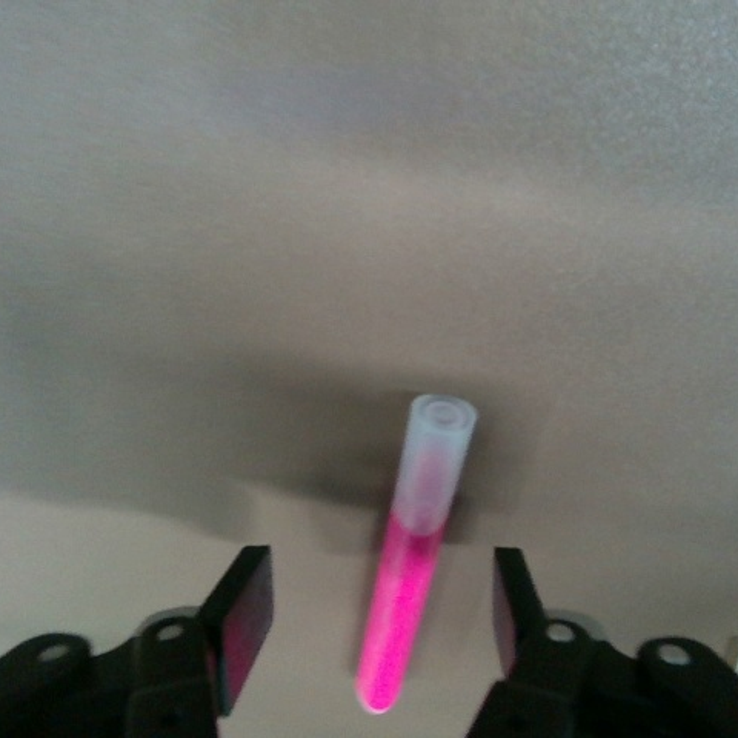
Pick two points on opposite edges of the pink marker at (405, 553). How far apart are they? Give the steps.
Actual size ≈ 1.6 cm
Endpoints: (382, 548), (438, 560)
Size in pixels = √((438 − 382)² + (560 − 548)²) = 57 px
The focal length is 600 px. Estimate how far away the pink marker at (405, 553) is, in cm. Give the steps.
Depth = focal length × actual size ÷ size in pixels = 600 × 1.6 ÷ 57 = 16.8 cm
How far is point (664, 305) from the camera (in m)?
0.129
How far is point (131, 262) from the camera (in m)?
0.127
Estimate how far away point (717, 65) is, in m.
0.103
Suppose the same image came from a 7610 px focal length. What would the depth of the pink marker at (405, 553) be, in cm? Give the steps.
Depth = focal length × actual size ÷ size in pixels = 7610 × 1.6 ÷ 57 = 213.6 cm
